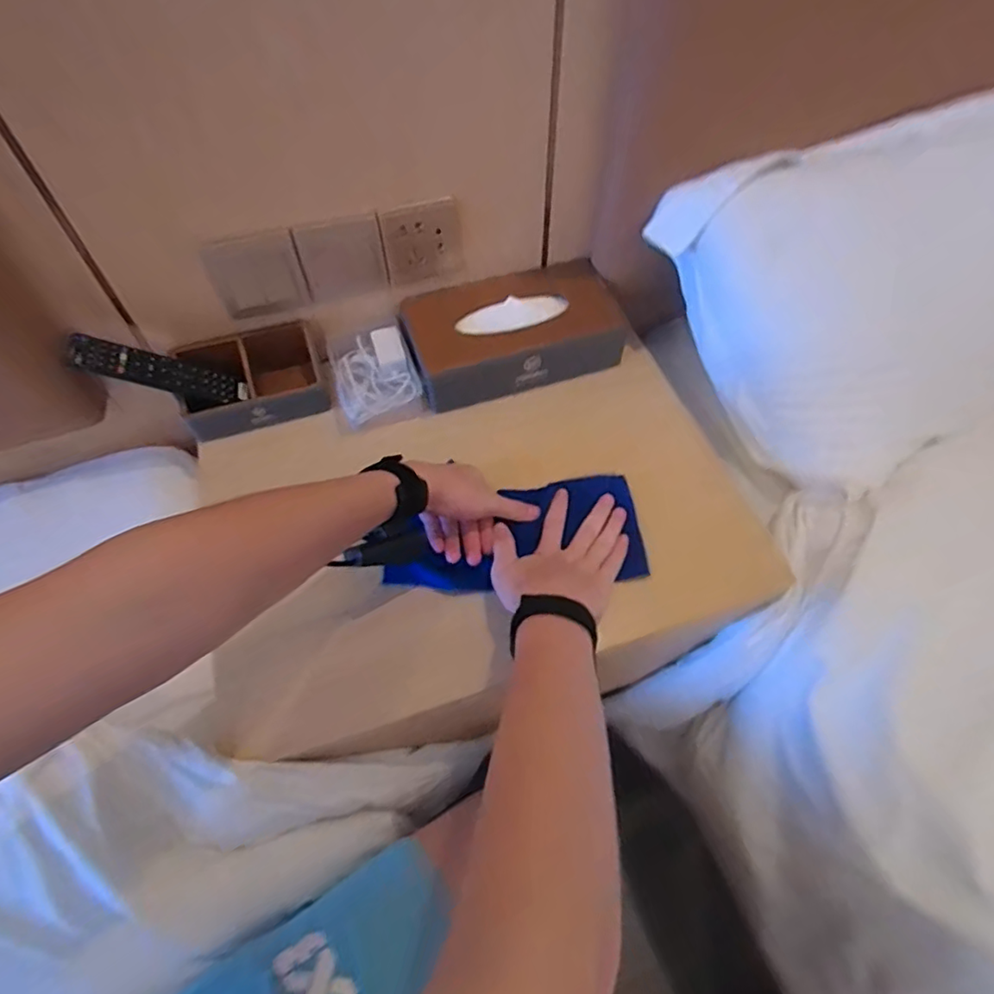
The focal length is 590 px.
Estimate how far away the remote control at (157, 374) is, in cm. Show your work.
Opposite edges: (66, 346), (247, 398)
Actual size across the line of sight ≈ 20.0 cm
Apparent size = √((247 − 66)² + (398 − 346)²) = 188 px
Depth = focal length × actual size ÷ apparent size = 590 × 20.0 ÷ 188 = 62.8 cm
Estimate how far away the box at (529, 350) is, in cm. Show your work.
Opposite edges: (414, 360), (619, 304)
Actual size across the line of sight ≈ 25.4 cm
Apparent size = √((619 − 414)² + (360 − 304)²) = 213 px
Depth = focal length × actual size ÷ apparent size = 590 × 25.4 ÷ 213 = 70.4 cm
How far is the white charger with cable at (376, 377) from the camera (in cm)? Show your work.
Opposite edges: (358, 332), (387, 422)
Actual size across the line of sight ≈ 11.0 cm
Apparent size = √((387 − 358)² + (422 − 332)²) = 95 px
Depth = focal length × actual size ÷ apparent size = 590 × 11.0 ÷ 95 = 68.3 cm
